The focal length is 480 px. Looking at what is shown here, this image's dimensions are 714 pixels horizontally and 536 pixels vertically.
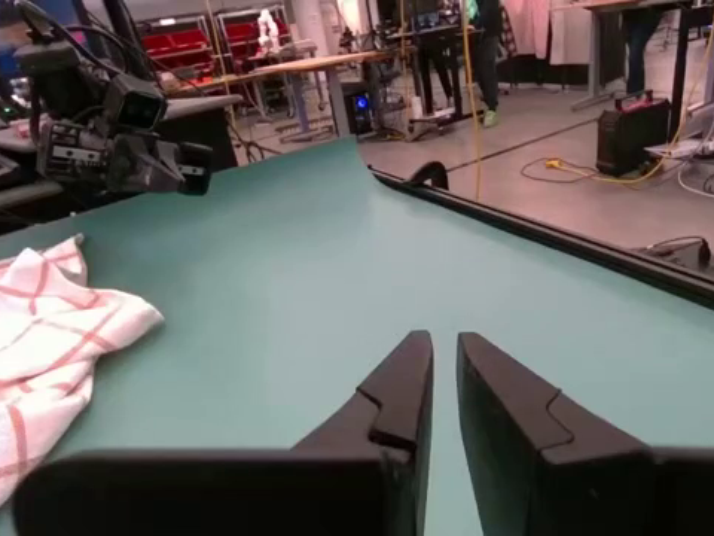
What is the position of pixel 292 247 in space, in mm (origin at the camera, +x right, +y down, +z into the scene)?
(-83, -26, 648)

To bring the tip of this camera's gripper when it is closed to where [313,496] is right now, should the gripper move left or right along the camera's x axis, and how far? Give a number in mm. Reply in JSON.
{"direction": "left", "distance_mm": 23}

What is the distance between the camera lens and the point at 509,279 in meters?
0.474

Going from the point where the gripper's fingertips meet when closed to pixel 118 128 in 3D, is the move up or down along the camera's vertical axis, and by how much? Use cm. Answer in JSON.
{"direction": "up", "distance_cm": 17.1}

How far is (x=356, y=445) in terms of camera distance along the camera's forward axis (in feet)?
0.194

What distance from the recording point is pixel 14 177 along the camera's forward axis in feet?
3.551

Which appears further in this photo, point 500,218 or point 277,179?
point 277,179

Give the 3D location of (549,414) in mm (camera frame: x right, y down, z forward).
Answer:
(27, 20, 65)

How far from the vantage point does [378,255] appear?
58.2 centimetres

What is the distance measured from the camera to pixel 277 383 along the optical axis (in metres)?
0.391

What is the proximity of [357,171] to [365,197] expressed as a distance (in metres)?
0.088

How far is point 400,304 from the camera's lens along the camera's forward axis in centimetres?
46.7

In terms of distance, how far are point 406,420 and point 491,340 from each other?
34.0cm

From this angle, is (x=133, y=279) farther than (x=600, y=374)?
Yes

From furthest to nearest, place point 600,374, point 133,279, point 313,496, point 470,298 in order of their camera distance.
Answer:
point 133,279 > point 470,298 > point 600,374 > point 313,496

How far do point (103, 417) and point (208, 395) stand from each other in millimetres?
81

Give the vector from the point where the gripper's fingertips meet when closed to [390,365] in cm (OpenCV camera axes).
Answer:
(-1.4, -0.2, -2.1)

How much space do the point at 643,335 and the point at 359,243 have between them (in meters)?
0.352

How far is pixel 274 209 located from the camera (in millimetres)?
805

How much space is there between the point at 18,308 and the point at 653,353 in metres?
0.591

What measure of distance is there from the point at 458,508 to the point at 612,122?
346.8cm

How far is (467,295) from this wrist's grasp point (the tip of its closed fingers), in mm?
362

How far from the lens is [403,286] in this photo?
1.645 feet

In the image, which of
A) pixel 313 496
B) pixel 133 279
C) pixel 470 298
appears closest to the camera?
pixel 313 496

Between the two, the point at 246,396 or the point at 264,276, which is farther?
the point at 264,276

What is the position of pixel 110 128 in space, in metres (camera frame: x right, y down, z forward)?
(-0.265, -0.150, 0.547)

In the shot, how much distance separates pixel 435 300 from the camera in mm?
464
